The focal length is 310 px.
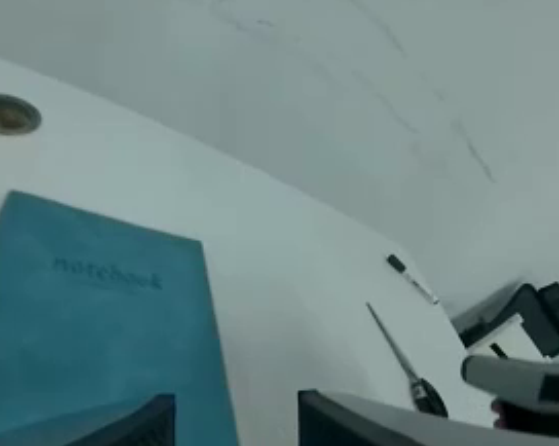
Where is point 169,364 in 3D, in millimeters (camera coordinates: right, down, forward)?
(-61, 80, 157)

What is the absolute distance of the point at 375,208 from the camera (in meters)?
0.933

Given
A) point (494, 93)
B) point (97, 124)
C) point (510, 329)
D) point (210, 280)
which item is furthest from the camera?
point (510, 329)

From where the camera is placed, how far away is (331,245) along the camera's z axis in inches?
17.76

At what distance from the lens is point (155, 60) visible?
1.584 feet

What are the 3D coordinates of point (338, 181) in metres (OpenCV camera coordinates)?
(0.154, -0.108, 0.817)

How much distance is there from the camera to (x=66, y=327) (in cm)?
13.1

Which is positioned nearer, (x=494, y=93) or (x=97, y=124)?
(x=97, y=124)

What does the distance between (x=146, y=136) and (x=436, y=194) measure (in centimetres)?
92.1

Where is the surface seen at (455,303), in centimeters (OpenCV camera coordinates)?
(104.4, 45.7, 171.0)

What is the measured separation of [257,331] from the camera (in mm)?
238

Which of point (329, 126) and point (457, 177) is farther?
point (457, 177)

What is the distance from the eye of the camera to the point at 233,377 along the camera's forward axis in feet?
0.633

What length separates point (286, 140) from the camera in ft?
2.242

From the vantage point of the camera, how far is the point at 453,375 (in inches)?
17.24

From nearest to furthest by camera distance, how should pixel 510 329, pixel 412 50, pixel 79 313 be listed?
pixel 79 313 < pixel 412 50 < pixel 510 329

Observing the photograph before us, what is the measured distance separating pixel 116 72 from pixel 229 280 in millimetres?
448

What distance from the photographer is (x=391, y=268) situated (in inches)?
22.32

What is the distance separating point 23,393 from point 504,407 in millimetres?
329

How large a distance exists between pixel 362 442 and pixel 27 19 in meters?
0.636

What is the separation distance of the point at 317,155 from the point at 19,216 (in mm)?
654

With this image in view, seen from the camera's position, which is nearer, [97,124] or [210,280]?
[210,280]

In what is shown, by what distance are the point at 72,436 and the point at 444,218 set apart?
1220mm
